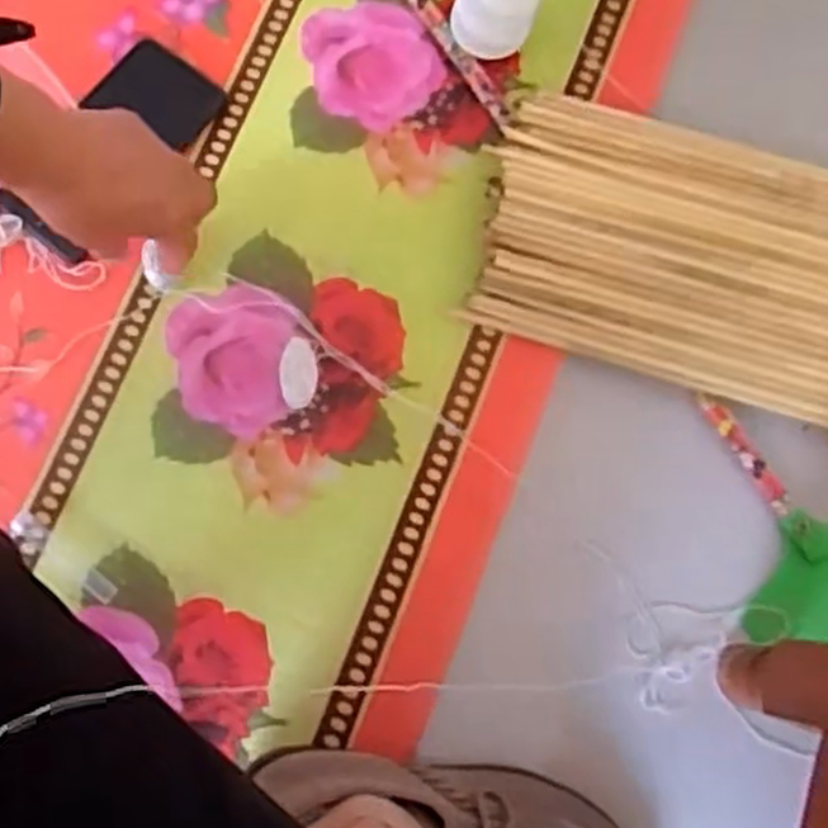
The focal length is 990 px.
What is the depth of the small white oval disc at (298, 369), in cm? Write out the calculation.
Edge pixels: (298, 335), (298, 412)
Actual span ≈ 5.1 cm
Span in pixels = 412 - 335 = 77 px
Distance = focal length · actual span / span in pixels = 990 · 5.1 / 77 = 65.6 cm
